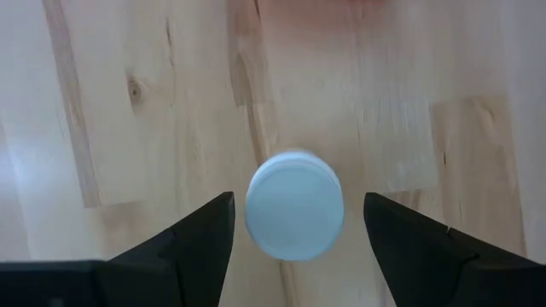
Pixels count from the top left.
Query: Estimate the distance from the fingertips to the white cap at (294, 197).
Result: 1.5 centimeters.
